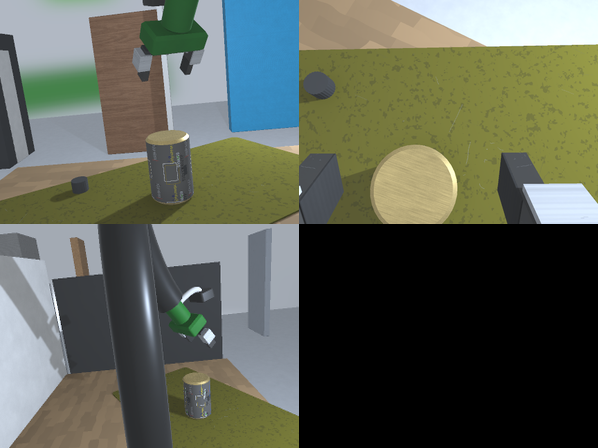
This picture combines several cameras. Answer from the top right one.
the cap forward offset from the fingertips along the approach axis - 0.214 m
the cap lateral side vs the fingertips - left
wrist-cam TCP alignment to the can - 0.015 m to the left, 0.071 m down
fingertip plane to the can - 0.073 m
